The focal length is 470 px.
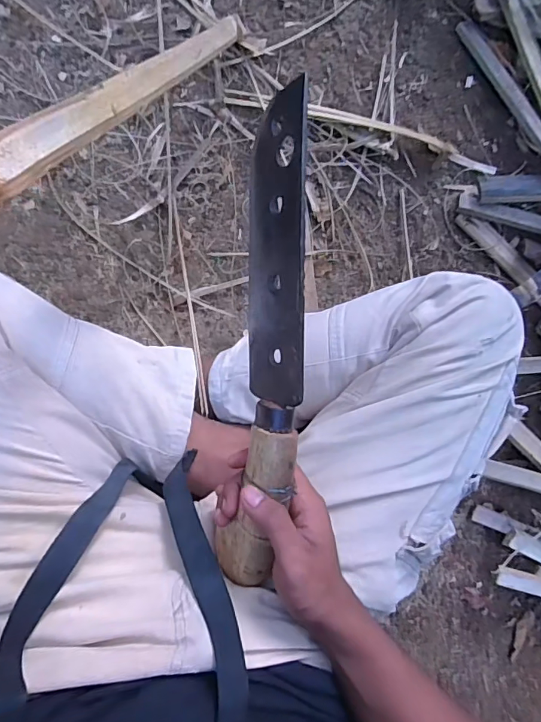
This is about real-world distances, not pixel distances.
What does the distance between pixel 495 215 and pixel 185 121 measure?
469mm

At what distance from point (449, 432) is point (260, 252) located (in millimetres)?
237

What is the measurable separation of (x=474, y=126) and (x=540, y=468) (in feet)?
1.75

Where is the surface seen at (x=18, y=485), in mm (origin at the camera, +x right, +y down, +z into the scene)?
(-198, 98, 372)

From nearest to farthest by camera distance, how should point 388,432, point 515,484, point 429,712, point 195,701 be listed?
point 195,701 → point 429,712 → point 388,432 → point 515,484

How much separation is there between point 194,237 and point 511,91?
52.9 cm

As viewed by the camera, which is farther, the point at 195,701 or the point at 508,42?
the point at 508,42

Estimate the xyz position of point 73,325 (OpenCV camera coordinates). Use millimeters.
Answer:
(-183, -32, 439)

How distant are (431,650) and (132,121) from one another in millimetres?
870

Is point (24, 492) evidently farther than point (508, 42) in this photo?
No

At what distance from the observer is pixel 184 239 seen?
64.5 centimetres

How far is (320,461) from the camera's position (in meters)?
0.44

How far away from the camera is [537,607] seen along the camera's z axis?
2.412 ft

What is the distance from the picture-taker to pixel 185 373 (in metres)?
0.50

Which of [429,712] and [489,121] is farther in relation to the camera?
[489,121]

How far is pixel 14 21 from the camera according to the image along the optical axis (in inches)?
23.77

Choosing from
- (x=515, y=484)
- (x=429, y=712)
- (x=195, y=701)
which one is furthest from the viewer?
(x=515, y=484)

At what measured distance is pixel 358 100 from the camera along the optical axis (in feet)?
2.27

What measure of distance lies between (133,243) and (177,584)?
0.43m

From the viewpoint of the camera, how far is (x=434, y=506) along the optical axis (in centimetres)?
43.4

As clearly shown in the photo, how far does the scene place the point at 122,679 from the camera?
1.028ft

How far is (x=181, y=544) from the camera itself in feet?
1.22

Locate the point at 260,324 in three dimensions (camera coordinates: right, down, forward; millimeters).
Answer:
(-8, -28, 355)
